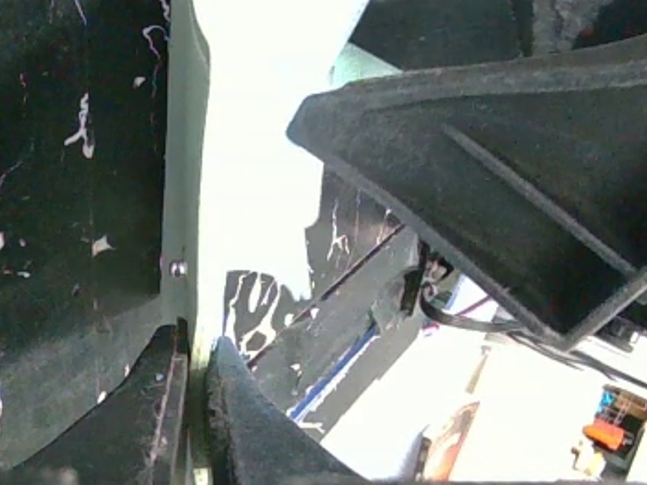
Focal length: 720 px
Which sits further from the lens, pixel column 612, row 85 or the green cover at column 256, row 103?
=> the green cover at column 256, row 103
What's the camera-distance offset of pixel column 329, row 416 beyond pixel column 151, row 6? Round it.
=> about 26 centimeters
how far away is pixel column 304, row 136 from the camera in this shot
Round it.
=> about 17 centimeters
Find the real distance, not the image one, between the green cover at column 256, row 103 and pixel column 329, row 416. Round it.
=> about 27 centimeters
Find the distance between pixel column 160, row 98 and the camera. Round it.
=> about 18 centimeters
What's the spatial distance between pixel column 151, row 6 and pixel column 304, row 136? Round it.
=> about 5 centimeters
